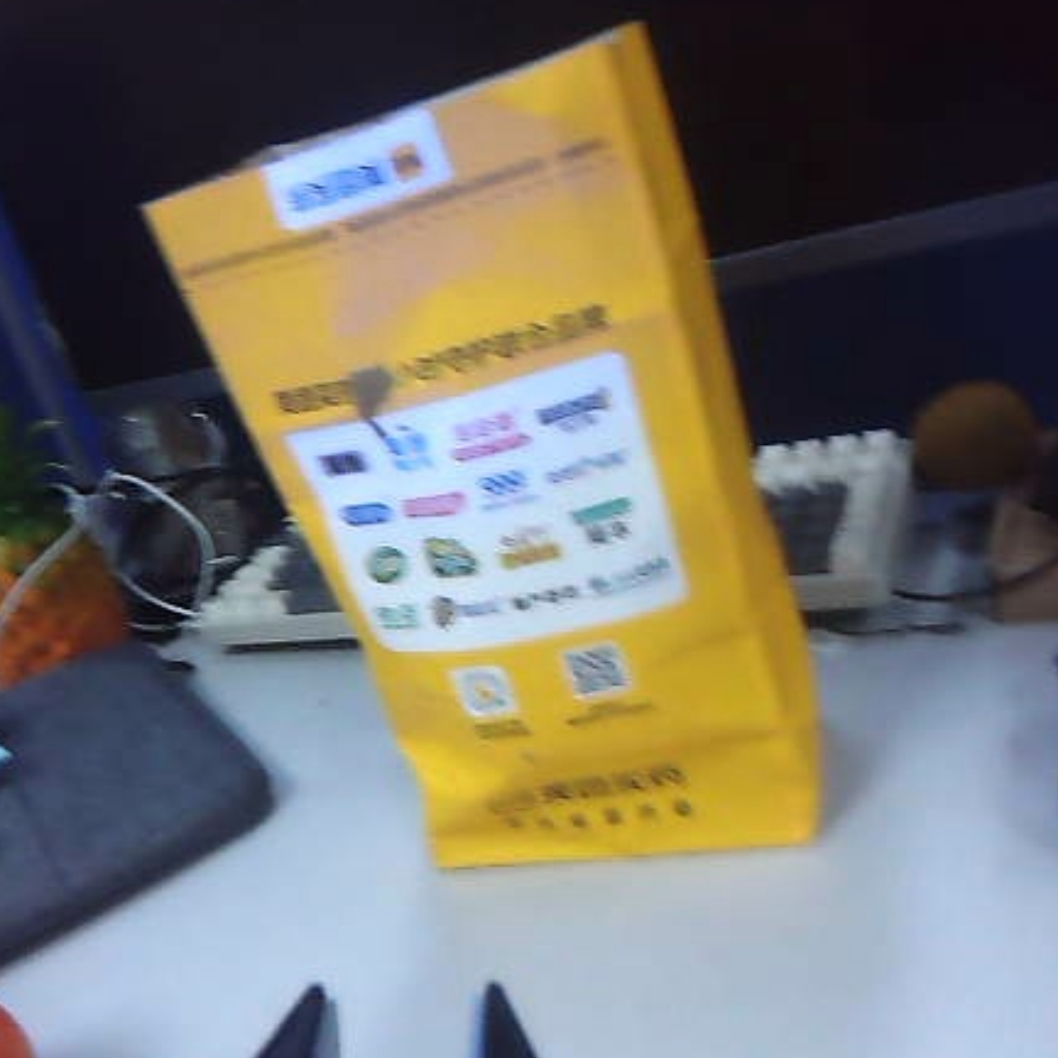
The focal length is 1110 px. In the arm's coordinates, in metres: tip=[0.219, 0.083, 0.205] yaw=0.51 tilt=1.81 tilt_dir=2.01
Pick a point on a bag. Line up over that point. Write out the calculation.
Bag: at (454, 304)
Where the gripper would land: below the picture
Offset right in the picture: about 0.000 m
Offset up in the picture: about 0.258 m
Picture right, in the arm's axes = (cos(yaw), sin(yaw)) = (cos(0.51), sin(0.51)) = (0.873, 0.488)
Picture up, in the arm's axes = (-sin(yaw), cos(yaw)) = (-0.488, 0.873)
Move = offset right * picture right + offset up * picture up = 0.000 * (0.873, 0.488) + 0.258 * (-0.488, 0.873) = (-0.126, 0.225) m
Target = tip + move = (0.219, 0.083) + (-0.126, 0.225) = (0.093, 0.308) m
Length of the move = sqrt((-0.126)^2 + 0.225^2) = 0.258 m
Lined up before moving (within 0.02 m)? 0.258 >= 0.02, so no
